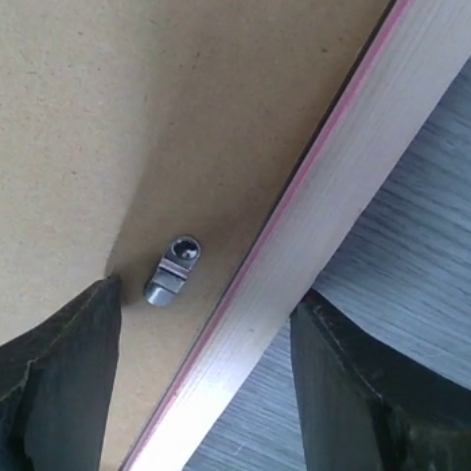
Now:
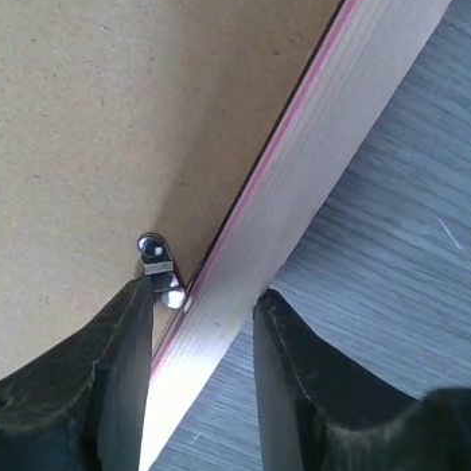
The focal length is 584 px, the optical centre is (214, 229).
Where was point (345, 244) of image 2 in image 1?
[408, 236]
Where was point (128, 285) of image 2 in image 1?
moved
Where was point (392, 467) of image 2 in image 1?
on the gripper
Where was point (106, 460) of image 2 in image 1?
on the gripper
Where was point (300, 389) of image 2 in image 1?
on the gripper
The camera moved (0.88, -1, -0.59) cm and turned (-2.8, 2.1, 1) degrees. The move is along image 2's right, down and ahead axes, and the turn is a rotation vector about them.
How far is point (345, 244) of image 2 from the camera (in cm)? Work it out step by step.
Same point in image 1: (408, 236)
Lens distortion: small
With the camera's turn undone = (408, 236) rotated by (2.8, -2.1, -1) degrees = (384, 204)
Shift in y = 204 - 244 = -40 px
Pixels from centre = 204 - 229 = -25 px
Depth = (focal length × move down - pixels from centre × move ahead) / shift = (584 × (-1) - (-25) × (-0.59)) / (-40) = (-584 - 14.75) / (-40) = -598.75 / (-40) = 15.0 cm
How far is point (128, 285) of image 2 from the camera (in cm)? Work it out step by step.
Same point in image 1: it moved, so can't triangulate
Depth by eye ≈ 14.1 cm
